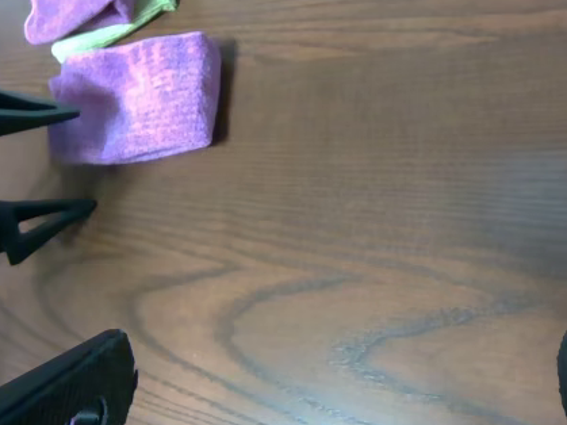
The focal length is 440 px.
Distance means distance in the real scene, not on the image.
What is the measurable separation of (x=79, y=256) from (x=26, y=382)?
36.5 centimetres

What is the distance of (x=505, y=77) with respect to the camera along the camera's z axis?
27.5cm

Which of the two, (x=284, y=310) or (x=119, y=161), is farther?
(x=119, y=161)

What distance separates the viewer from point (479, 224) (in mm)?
251

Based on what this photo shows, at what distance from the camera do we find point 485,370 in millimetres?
224

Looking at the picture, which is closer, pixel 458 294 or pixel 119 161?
pixel 458 294

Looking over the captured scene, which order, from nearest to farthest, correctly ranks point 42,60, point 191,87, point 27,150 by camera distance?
point 191,87
point 27,150
point 42,60

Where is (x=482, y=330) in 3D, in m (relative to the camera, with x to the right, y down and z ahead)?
(0.110, 0.065, 0.231)

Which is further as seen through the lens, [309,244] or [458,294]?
[309,244]

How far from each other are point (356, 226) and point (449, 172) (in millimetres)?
70

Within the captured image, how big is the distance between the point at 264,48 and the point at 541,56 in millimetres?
232

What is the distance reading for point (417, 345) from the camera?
24.5 centimetres

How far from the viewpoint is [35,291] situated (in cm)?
42.3

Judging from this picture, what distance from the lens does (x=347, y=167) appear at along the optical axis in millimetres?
311

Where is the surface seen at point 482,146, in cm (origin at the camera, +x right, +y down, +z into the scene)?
(12.8, -4.2, 26.7)

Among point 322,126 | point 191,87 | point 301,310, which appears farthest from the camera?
point 191,87

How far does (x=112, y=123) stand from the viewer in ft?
1.310

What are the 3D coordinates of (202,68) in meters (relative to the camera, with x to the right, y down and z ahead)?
(-0.066, -0.121, 0.375)

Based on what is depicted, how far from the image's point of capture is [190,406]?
30.4cm

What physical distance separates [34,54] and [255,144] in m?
0.408

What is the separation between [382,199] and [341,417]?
0.136 metres

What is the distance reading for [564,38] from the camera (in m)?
0.264

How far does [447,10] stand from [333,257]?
20.7cm
